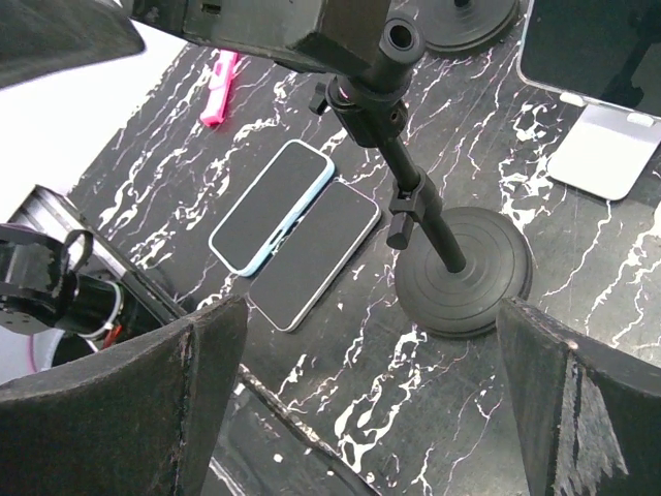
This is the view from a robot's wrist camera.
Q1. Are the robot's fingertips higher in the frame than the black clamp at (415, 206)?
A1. no

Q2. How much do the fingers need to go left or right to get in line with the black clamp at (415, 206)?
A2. 0.8 inches to the right

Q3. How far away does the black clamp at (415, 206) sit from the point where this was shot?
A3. 9.3 inches

